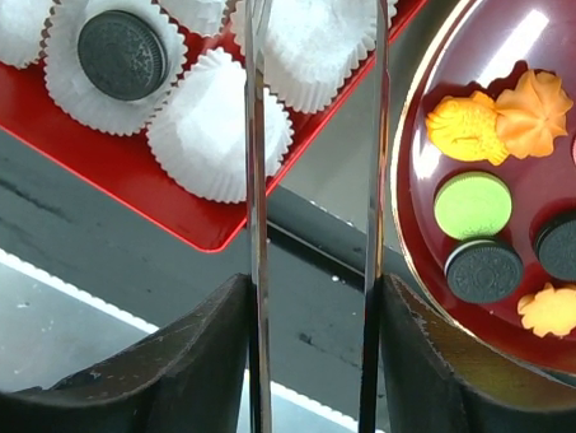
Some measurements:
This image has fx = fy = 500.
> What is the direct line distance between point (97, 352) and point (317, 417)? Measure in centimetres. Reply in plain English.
The direct distance between point (97, 352) and point (317, 417) works out to 18.6cm.
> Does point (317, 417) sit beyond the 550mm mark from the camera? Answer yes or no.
No
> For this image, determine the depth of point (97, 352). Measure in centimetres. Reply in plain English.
Point (97, 352) lies at roughly 40.9cm from the camera.
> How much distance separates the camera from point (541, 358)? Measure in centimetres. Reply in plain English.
The camera sees point (541, 358) at a depth of 32.2cm.
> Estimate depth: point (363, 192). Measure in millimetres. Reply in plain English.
From the viewpoint of this photo, point (363, 192) is 304mm away.
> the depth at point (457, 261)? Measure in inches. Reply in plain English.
In camera coordinates, point (457, 261) has a depth of 11.4in.
